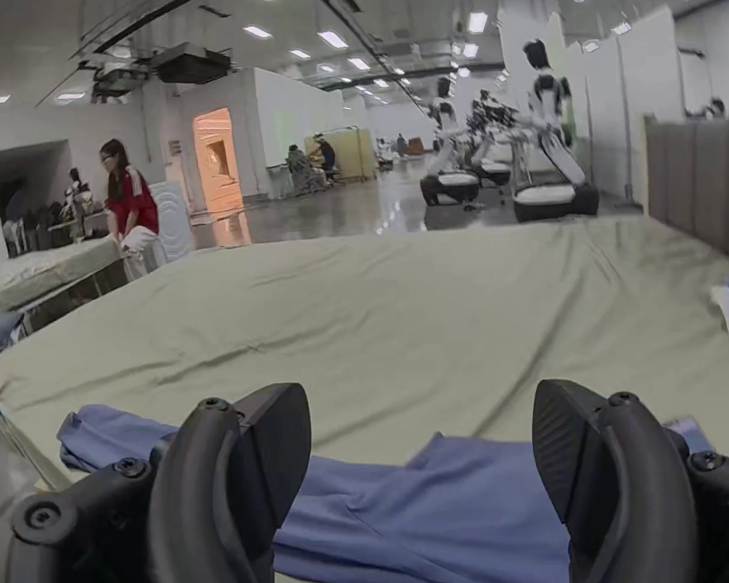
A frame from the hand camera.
is the spot at pixel [183, 315] behind the spot at pixel [476, 214] depth-wise
nope

I need to know which is nearer the camera, the spot at pixel [200, 342] or the spot at pixel [664, 39].
the spot at pixel [200, 342]

How far is the spot at pixel [200, 342] away from the spot at pixel [520, 21]?
around 6.82m

What distance separates the spot at pixel [664, 39] from the spot at pixel [183, 315]?
around 3.35m

Between the spot at pixel [456, 102] and the spot at pixel [178, 213], what's the distance?
around 3.61m

Give me the range from the camera to the spot at pixel [520, 21].
around 4.32m

When you look at this picture and think about how far things are from the camera, which would you say is nearer, the spot at pixel [456, 102] or the spot at pixel [178, 213]?
the spot at pixel [178, 213]

